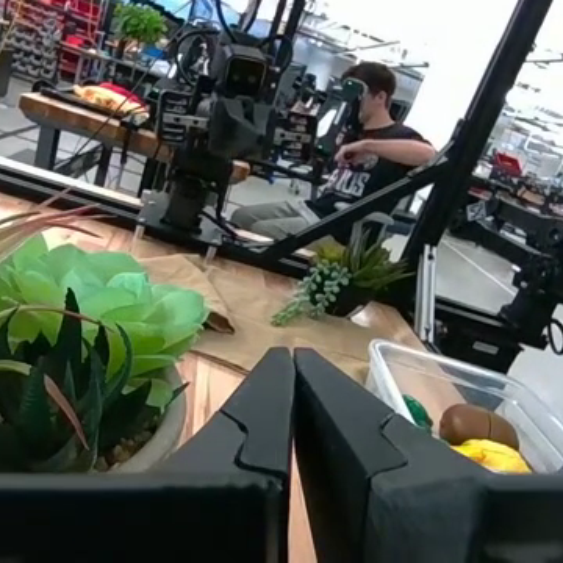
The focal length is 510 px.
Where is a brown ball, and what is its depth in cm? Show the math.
Pixel: (466, 423)
Edges: (440, 423), (514, 428)
Size in pixels = √((514 - 440)² + (428 - 423)²) = 74 px
True size ≈ 6.2 cm
Depth = focal length × true size / size in pixels = 510 × 6.2 / 74 = 42.7 cm
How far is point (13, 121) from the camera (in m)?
4.564
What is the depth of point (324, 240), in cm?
76.6
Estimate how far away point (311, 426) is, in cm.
8.5
